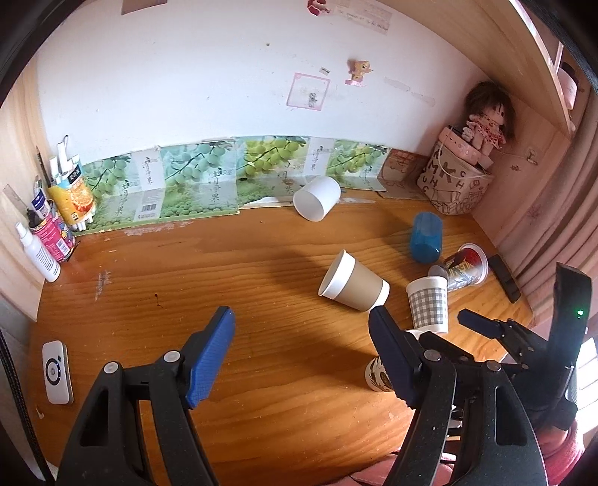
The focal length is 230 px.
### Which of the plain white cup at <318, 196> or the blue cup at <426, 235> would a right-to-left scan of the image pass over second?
The plain white cup

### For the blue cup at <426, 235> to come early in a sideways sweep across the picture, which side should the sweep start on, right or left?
Right

